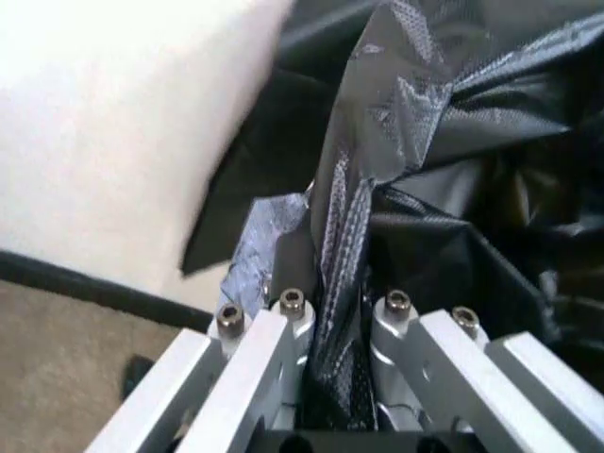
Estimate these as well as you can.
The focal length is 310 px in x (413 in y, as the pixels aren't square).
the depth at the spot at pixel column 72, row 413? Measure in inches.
16.8 inches.

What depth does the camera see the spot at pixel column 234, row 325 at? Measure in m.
About 0.088 metres.

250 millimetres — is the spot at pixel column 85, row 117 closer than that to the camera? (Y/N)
N

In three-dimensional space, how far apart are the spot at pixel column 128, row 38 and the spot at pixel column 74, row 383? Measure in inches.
Roughly 15.2 inches in a straight line.

